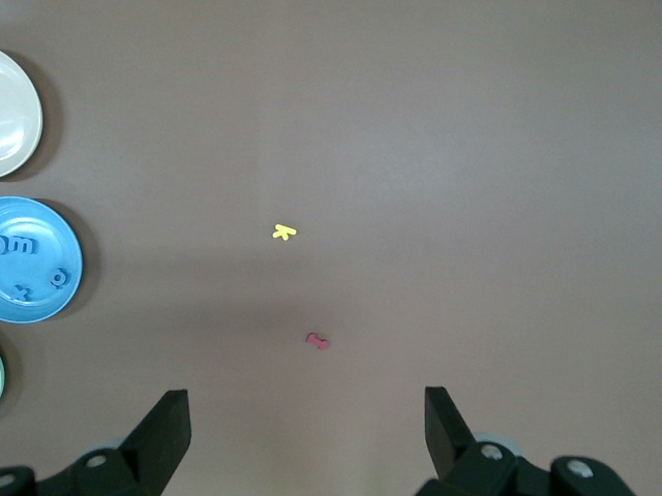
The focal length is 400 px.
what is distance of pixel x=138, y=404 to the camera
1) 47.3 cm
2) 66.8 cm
2)
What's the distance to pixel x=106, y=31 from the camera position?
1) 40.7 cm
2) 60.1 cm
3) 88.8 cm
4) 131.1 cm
2)
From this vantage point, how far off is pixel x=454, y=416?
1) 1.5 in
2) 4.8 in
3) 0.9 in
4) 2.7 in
2)
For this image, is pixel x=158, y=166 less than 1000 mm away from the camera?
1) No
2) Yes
2)
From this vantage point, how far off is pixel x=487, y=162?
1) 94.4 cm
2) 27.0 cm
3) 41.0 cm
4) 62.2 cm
4)
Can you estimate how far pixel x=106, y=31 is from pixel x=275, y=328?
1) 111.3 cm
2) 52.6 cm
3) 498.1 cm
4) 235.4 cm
2)
